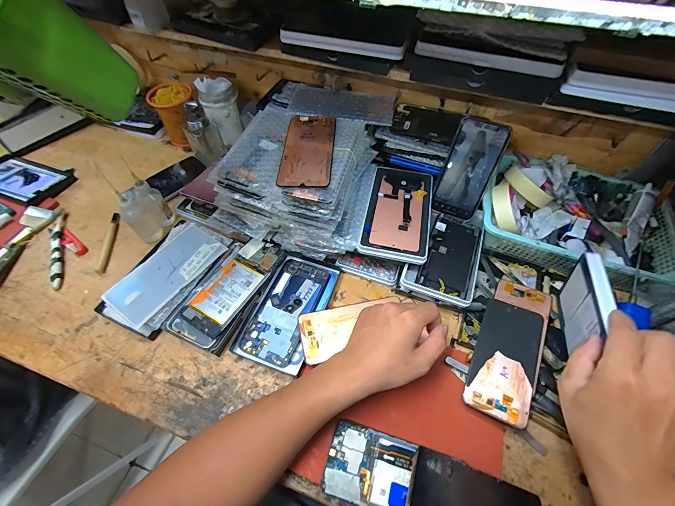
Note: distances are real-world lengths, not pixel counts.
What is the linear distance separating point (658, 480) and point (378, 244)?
13.06 inches

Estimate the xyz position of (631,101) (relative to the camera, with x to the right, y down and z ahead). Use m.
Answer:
(0.346, -0.178, 0.356)

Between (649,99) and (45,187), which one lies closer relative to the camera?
(649,99)

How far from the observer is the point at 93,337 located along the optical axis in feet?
1.362

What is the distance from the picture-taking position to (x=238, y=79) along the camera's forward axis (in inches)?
23.19

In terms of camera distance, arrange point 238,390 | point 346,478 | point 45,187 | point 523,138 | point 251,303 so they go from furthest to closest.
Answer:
point 45,187 → point 523,138 → point 251,303 → point 238,390 → point 346,478

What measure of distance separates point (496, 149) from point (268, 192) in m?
0.340

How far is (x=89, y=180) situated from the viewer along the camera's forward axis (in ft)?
1.936

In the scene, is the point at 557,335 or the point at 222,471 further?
the point at 557,335

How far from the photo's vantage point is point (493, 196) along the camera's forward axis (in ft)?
1.528

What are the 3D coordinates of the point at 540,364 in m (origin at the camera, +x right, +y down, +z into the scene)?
(0.256, 0.141, 0.383)

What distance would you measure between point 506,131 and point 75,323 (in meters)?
0.670

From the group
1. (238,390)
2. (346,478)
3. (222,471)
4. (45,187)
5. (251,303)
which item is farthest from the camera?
(45,187)

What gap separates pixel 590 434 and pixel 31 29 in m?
0.528

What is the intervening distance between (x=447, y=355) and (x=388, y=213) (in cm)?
21.7

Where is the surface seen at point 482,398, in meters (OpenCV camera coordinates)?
(0.174, 0.174, 0.364)

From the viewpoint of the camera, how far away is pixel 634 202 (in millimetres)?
463

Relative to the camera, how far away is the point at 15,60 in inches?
8.86

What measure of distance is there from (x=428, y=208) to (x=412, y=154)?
0.306ft

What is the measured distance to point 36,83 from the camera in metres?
0.233

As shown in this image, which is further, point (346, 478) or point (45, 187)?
point (45, 187)

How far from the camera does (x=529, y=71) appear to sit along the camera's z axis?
355mm

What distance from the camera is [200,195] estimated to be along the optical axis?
0.550m
